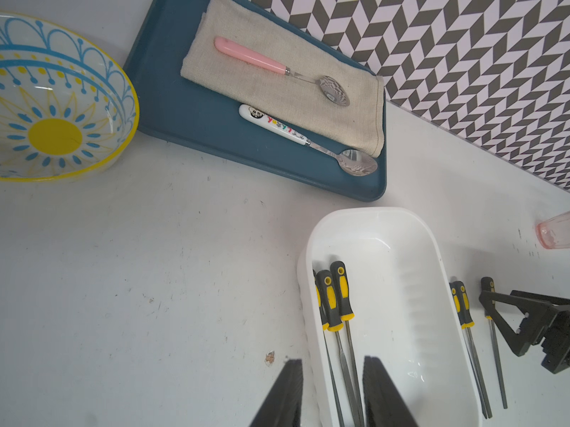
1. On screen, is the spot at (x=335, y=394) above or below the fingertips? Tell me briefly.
The spot at (x=335, y=394) appears below the fingertips in the shot.
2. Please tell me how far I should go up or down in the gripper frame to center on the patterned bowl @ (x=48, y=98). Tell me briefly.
Just 8.6 centimeters up.
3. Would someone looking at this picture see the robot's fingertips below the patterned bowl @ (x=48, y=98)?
Yes.
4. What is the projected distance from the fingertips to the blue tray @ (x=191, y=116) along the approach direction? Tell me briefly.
Approximately 23.8 centimeters.
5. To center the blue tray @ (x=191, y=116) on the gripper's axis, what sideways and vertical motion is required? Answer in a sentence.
The gripper should go 14.4 centimeters left and 6.8 centimeters up.
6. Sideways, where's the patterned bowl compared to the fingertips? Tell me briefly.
Something like 24.6 centimeters left.
